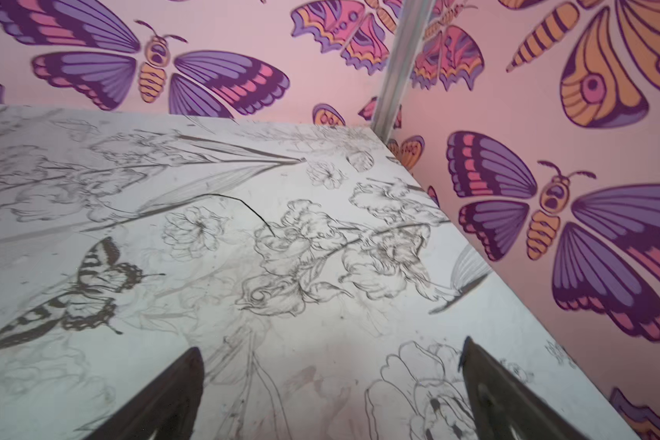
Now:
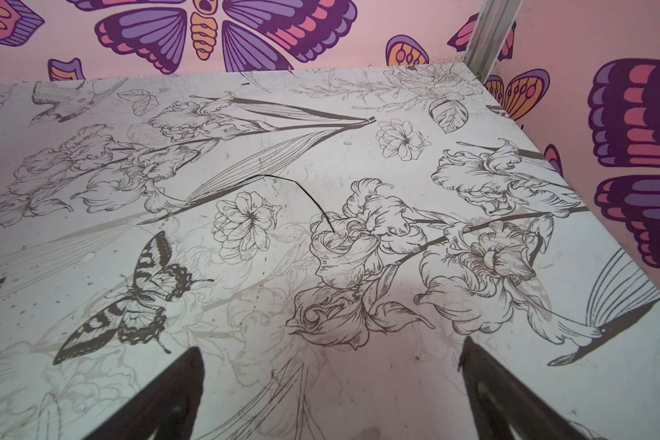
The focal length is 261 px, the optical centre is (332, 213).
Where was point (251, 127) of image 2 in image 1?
[198, 158]
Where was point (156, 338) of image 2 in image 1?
[105, 323]
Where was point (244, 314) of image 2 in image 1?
[197, 298]
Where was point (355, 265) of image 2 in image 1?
[293, 258]
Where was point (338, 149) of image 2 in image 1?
[276, 179]
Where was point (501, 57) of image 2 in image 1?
[395, 126]
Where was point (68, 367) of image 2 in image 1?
[0, 357]
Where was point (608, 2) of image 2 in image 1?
[448, 98]
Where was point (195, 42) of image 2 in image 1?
[141, 86]
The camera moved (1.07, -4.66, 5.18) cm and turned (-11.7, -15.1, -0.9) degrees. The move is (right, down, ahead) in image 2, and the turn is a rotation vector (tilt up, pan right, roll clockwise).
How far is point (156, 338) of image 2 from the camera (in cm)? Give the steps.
Match in image 1: (105, 323)
Lens distortion: small, but non-square pixels can throw off triangulation
Depth by eye ≈ 16.2 cm
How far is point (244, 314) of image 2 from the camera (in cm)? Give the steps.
Match in image 1: (197, 298)
Lens distortion: small, but non-square pixels can throw off triangulation
Depth by eye ≈ 17.1 cm
